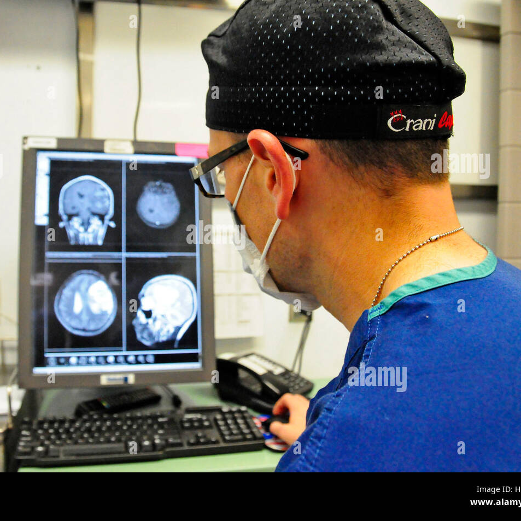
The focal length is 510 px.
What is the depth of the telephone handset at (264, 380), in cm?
139.3
